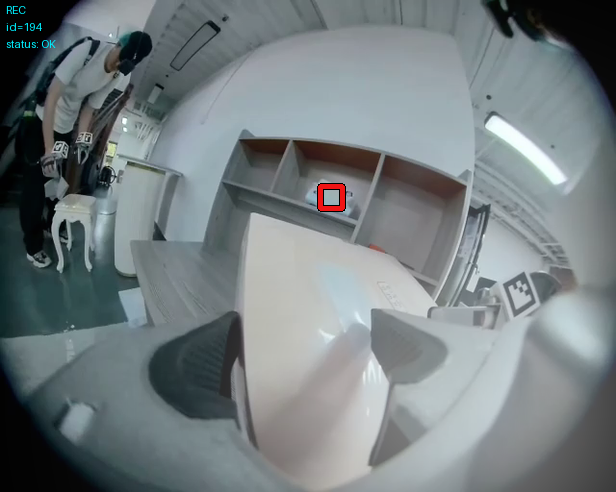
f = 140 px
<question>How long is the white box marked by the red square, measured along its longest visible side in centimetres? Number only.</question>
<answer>13.5</answer>
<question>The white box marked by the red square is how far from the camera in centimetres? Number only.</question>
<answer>40.3</answer>
